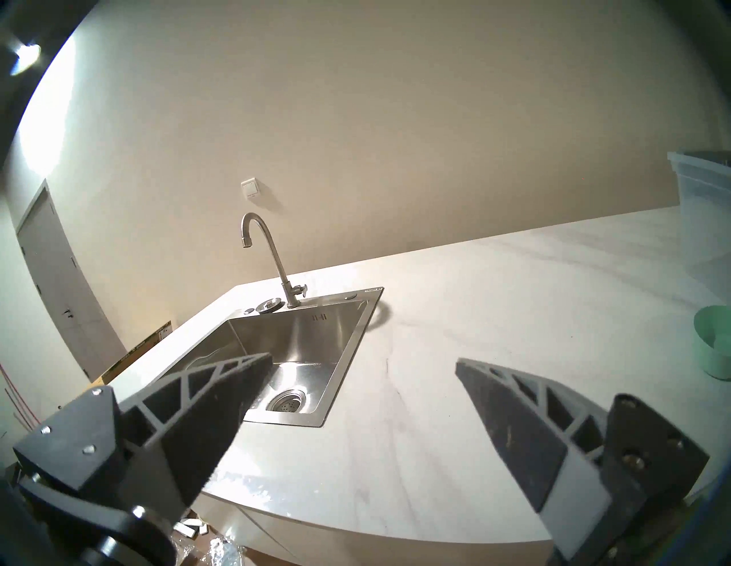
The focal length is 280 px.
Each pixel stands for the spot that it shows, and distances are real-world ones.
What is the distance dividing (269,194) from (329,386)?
1.060 m

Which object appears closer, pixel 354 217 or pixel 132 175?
pixel 354 217

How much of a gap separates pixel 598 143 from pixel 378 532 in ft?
4.415

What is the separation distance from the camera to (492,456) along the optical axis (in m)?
0.271

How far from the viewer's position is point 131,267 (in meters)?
1.649

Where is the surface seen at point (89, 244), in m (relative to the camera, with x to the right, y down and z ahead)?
(-1.988, -0.268, 1.672)

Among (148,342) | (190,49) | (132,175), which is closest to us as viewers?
(190,49)

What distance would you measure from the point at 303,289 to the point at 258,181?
72.5 cm

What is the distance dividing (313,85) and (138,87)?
998mm

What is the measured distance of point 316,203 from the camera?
1230 millimetres

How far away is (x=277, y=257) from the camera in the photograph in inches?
29.90

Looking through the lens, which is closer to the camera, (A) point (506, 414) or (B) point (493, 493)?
(A) point (506, 414)

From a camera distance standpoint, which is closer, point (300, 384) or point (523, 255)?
point (300, 384)

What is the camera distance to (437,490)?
0.256m

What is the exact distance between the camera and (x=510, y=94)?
2.967 feet

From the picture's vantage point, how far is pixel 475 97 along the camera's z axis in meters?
0.936

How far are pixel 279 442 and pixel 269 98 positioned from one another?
4.092ft

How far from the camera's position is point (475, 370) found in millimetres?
97

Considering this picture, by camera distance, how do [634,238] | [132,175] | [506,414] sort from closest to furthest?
[506,414]
[634,238]
[132,175]

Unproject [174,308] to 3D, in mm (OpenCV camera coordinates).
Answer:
(-1238, 175, 1707)

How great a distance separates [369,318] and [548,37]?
3.862ft

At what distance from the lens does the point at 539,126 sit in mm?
927

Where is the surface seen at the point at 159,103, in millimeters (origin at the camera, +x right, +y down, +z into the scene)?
(-1008, -885, 1154)
